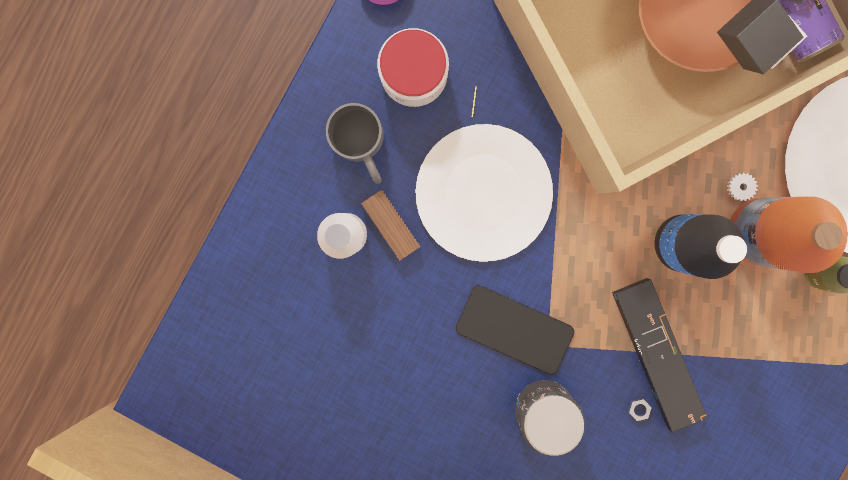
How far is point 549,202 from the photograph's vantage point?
1.84m

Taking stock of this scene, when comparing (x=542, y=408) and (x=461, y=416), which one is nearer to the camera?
(x=542, y=408)

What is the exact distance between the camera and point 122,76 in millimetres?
2659

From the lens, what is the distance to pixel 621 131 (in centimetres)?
184.6

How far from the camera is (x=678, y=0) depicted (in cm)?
182.3

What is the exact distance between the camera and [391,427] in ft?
6.09

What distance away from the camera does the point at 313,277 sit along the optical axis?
73.00 inches

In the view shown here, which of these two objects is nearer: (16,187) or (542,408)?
(542,408)

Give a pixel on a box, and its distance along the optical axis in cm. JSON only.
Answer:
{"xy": [760, 35], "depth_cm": 165.8}

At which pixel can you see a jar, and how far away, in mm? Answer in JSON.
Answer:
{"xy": [413, 67], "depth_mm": 1711}

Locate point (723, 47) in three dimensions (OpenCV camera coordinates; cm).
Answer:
(38.2, -24.5, 180.6)

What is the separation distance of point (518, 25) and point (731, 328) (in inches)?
19.26

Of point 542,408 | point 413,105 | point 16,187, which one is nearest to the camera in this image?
point 542,408

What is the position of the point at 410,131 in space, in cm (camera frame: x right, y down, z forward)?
(-1.8, -14.2, 185.0)

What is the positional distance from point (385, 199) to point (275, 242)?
160 mm

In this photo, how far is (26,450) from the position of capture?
2.67 meters

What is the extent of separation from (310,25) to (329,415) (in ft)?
3.35

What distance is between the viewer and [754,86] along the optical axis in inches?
72.60

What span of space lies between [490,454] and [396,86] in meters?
0.50
